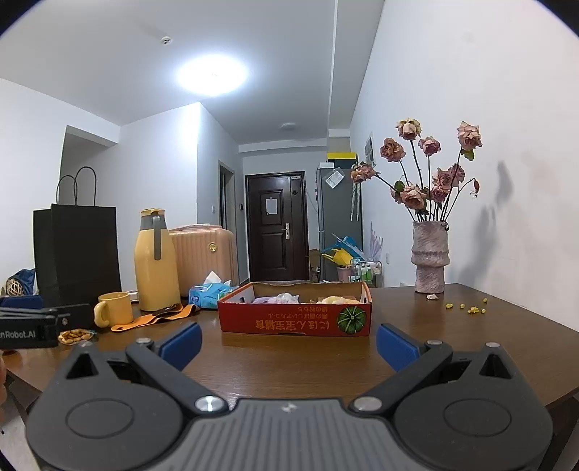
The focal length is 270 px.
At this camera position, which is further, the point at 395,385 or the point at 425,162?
the point at 425,162

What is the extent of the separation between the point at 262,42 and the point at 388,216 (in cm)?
196.1

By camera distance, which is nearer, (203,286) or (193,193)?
(203,286)

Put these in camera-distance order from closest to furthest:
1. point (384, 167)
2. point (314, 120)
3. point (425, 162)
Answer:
1. point (425, 162)
2. point (384, 167)
3. point (314, 120)

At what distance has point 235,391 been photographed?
1.100 feet

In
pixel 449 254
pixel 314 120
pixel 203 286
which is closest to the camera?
pixel 203 286

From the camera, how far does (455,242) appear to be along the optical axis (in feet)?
3.192

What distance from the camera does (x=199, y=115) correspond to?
292.0cm

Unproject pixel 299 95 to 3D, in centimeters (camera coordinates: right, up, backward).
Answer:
(11.0, 212.7, -298.0)

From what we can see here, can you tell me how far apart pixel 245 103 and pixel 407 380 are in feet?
12.345

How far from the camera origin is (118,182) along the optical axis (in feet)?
10.003

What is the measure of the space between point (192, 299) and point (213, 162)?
325.8 cm

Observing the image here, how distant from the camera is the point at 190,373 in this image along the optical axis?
1.250ft

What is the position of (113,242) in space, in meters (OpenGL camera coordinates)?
(-0.528, 0.058, -0.676)

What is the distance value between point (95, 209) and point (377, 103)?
222.3 cm

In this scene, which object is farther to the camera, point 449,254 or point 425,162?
point 425,162

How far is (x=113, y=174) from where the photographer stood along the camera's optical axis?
3048 mm

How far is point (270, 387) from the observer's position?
348mm

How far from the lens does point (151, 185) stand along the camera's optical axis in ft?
9.878

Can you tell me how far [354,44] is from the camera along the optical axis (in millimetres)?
1687

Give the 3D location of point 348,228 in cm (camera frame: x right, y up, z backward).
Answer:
(73.9, 42.6, -335.4)

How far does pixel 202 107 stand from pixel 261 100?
0.788 metres

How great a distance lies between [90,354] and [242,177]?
530.5cm
